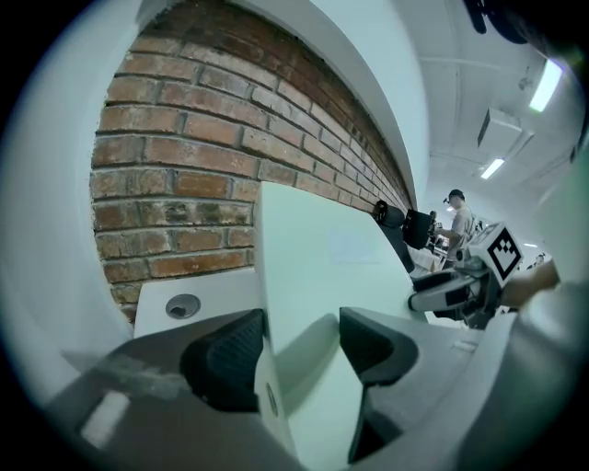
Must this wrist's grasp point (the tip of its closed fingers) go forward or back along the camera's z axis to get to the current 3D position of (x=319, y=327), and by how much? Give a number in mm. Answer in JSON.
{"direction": "back", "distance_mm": 19}

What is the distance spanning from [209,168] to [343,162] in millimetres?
479

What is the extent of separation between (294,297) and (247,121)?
0.351 metres

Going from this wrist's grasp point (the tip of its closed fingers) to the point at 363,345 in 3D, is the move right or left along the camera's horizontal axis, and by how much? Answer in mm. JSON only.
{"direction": "right", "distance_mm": 27}

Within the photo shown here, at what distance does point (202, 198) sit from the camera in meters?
0.247

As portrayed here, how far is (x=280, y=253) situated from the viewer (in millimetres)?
105

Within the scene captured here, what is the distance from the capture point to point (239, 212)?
1.027 feet

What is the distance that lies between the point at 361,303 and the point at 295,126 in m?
0.426

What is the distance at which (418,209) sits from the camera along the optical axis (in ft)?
7.481

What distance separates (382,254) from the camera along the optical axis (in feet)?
0.487

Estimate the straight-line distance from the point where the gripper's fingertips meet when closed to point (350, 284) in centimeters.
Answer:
4.0

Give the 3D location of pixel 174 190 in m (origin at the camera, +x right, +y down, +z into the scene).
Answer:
(-0.235, -0.092, 0.205)

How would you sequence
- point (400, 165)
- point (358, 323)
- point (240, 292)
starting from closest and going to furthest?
point (358, 323) → point (240, 292) → point (400, 165)

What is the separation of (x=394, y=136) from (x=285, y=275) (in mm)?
866

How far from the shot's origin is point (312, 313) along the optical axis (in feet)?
0.309

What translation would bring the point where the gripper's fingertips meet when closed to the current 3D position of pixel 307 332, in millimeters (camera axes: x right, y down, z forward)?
(-1, 12, -24)

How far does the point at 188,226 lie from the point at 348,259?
30.4 centimetres

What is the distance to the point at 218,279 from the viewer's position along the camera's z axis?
0.301 m

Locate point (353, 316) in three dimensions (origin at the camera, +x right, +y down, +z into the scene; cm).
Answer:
(3.4, 4.8, 7.6)

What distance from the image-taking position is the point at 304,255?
111 millimetres

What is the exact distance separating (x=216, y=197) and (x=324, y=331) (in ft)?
0.998

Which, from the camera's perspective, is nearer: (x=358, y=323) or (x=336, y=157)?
(x=358, y=323)

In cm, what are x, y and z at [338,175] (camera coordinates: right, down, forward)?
(15.8, -25.0, 50.4)

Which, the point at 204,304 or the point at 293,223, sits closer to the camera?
the point at 293,223

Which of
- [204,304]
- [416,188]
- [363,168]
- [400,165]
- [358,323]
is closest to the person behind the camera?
[358,323]

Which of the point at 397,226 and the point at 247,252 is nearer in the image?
the point at 247,252

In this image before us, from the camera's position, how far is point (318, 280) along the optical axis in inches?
4.18
